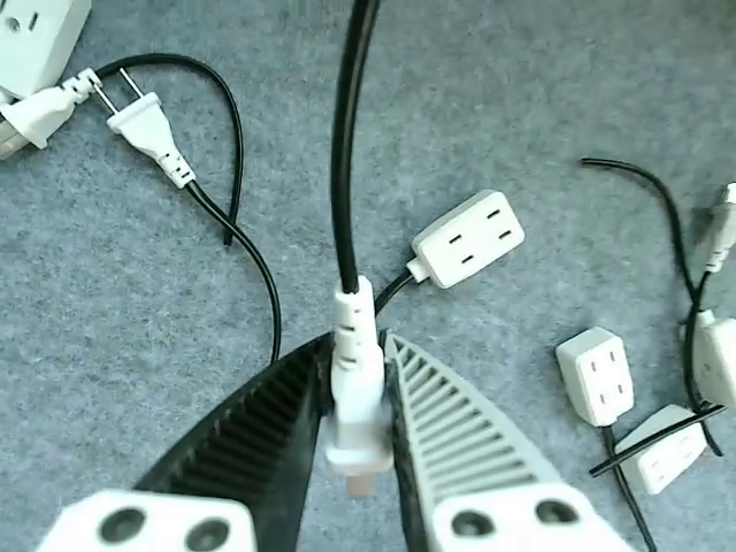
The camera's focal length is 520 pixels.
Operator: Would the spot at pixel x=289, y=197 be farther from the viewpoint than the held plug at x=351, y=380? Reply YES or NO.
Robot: YES.
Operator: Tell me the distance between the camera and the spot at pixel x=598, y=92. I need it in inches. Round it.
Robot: It's about 11 inches away.
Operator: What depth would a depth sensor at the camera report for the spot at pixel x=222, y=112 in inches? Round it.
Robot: Somewhere near 9 inches.
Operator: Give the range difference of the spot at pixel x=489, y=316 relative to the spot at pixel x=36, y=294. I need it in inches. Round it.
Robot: Roughly 2 inches.
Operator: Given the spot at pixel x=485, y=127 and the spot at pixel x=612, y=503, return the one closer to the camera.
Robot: The closer one is the spot at pixel x=485, y=127.
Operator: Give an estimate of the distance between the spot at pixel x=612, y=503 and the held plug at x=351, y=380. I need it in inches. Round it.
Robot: Looks like 11 inches.
